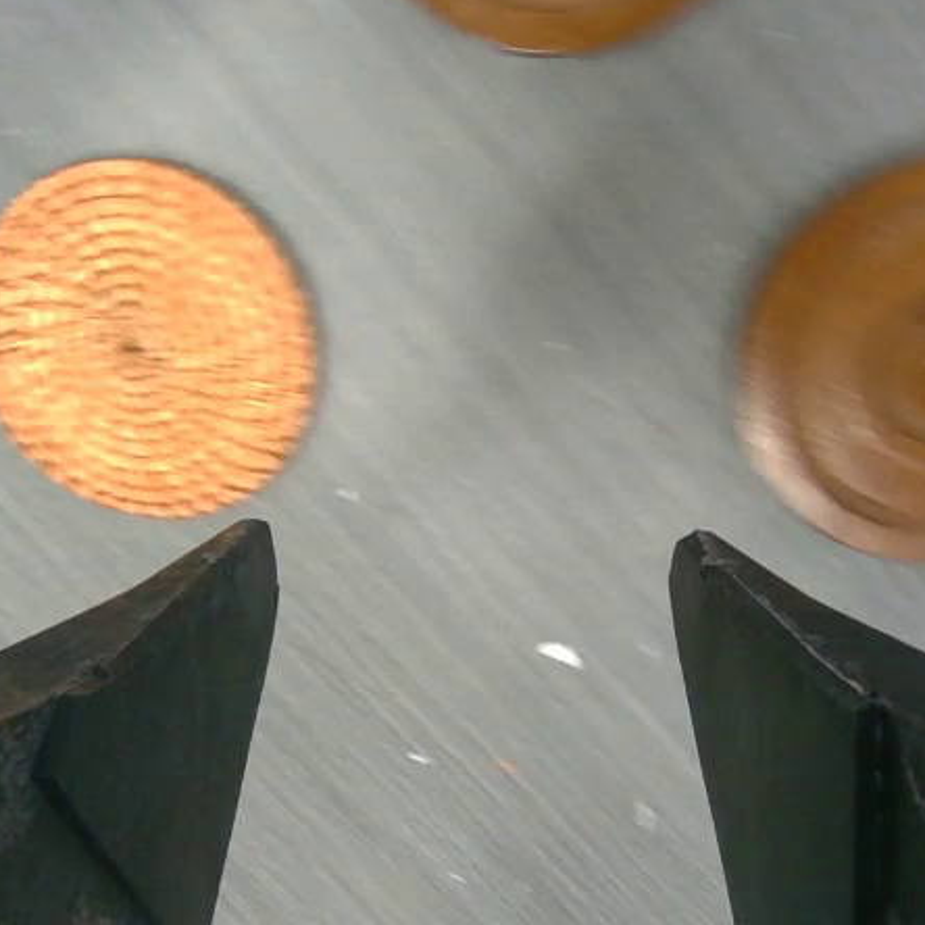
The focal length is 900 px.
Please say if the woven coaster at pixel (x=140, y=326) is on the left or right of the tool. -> left
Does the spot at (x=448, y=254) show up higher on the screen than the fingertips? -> yes
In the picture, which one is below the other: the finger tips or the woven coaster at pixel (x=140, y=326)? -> the finger tips
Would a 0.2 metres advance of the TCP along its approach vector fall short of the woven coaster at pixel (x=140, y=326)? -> no
